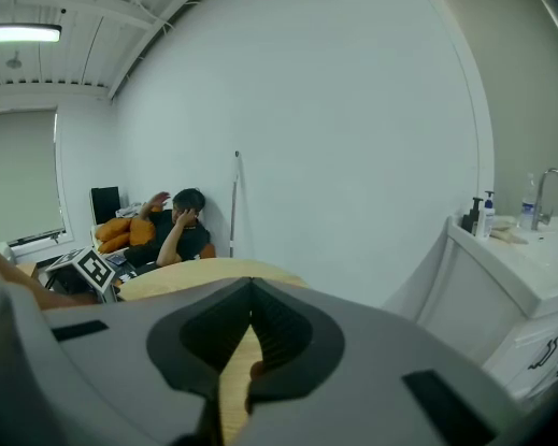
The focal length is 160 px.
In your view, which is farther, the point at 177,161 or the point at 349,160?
the point at 177,161

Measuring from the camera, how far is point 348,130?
579 mm

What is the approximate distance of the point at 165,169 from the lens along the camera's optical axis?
3.802ft

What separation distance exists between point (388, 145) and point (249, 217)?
743mm

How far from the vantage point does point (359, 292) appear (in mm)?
755

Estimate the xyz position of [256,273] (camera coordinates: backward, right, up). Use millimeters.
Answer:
(-488, -66, -155)

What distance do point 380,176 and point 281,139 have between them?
0.459 m

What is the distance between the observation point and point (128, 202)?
5.925ft

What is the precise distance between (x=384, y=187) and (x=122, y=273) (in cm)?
139.4

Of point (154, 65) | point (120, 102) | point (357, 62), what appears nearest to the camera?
point (357, 62)

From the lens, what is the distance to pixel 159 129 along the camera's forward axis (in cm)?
107.4

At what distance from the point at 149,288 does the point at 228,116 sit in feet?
2.953

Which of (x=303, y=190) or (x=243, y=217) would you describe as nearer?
(x=303, y=190)

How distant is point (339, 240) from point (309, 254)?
0.165 m

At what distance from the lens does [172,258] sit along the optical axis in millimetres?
775

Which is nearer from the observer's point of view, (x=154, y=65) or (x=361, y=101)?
(x=361, y=101)

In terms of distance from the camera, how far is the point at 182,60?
2.534ft

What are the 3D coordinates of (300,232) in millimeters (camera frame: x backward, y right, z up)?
(-798, 104, -48)

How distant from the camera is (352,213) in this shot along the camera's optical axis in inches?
26.48

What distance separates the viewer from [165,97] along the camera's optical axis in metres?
0.950

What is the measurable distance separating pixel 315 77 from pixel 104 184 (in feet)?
10.298

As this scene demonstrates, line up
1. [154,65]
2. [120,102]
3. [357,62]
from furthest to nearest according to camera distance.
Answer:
[120,102], [154,65], [357,62]

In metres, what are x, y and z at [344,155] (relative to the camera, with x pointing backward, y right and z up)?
(-0.617, 0.274, 0.269)
